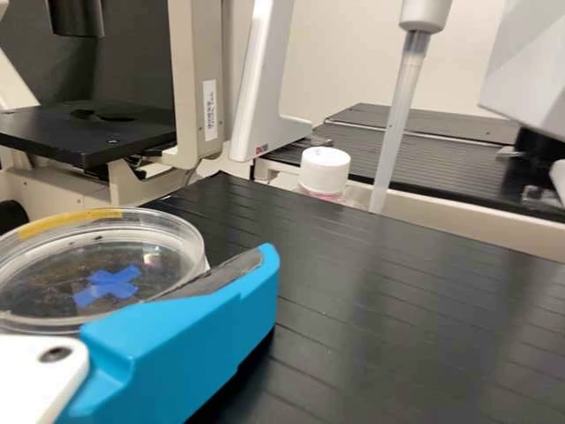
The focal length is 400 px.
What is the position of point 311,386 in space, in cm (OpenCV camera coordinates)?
(1.0, 6.3, 14.3)

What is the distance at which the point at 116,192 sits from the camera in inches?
12.85

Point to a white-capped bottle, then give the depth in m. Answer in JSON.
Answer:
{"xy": [325, 170], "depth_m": 0.301}

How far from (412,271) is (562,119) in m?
0.22

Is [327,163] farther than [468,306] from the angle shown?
Yes

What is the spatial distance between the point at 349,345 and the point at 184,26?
0.25m

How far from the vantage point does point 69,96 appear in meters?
0.68

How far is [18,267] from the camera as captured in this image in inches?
7.35

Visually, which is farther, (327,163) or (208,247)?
(327,163)

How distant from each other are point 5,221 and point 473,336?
389 mm

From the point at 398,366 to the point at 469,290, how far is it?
73 millimetres

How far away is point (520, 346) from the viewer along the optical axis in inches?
6.62

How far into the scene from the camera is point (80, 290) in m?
0.18

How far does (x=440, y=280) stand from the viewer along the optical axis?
210 millimetres

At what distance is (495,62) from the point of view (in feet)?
1.53

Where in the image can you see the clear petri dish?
(53,305)

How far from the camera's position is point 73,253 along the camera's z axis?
0.20m

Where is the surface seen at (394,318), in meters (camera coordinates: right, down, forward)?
(0.050, 0.048, 0.180)

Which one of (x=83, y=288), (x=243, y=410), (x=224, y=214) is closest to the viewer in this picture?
(x=243, y=410)
